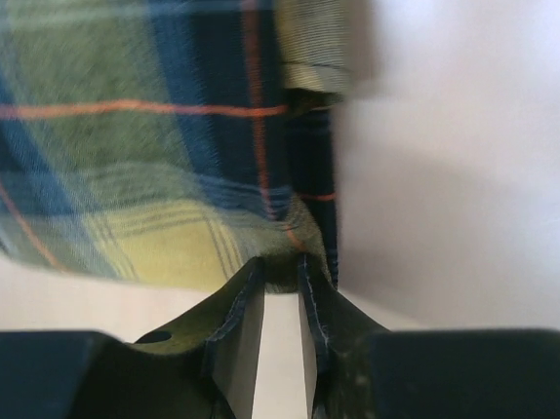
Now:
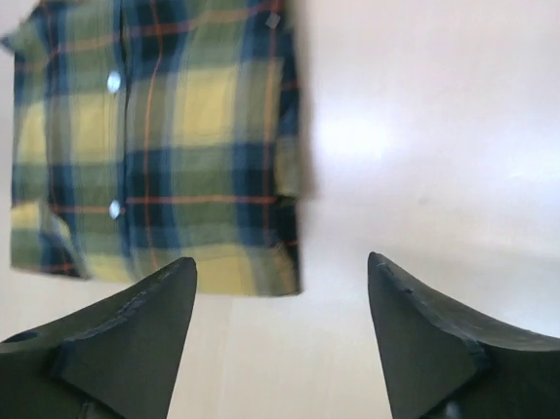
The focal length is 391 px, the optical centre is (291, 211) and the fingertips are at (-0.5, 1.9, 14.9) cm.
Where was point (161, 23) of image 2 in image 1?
out of view
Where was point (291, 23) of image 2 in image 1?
out of view
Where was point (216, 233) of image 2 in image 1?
[146, 183]
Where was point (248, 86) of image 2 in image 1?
out of view
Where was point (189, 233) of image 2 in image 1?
[86, 185]
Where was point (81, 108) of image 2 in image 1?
out of view
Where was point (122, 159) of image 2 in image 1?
out of view
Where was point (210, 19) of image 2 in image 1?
out of view
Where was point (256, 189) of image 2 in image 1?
[228, 87]
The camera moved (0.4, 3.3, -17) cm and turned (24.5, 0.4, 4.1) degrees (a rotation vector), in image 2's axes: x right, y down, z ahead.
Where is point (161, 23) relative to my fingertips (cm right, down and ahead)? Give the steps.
Match in image 1: out of view, so can't triangulate
Depth by eye ≈ 29.0 cm
Right of the camera = (x - centre x) * depth / focal length = (161 - 291) * 29.0 / 391 = -9.6 cm
Down from the camera = (y - centre y) * depth / focal length = (23 - 211) * 29.0 / 391 = -13.9 cm
From the fingertips = (right, down, depth) - fingertips = (-9.6, -13.9, 29.0) - (-0.5, 1.9, 14.9) = (-9.1, -15.8, 14.1) cm
Between the fingers? no
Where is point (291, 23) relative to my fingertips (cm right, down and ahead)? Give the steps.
Match in image 1: out of view, so can't triangulate
Depth by eye ≈ 27.4 cm
Right of the camera = (x - centre x) * depth / focal length = (291 - 291) * 27.4 / 391 = 0.0 cm
Down from the camera = (y - centre y) * depth / focal length = (23 - 211) * 27.4 / 391 = -13.2 cm
From the fingertips = (right, down, depth) - fingertips = (0.0, -13.2, 27.4) - (-0.5, 1.9, 14.9) = (0.5, -15.1, 12.5) cm
Between the fingers? no
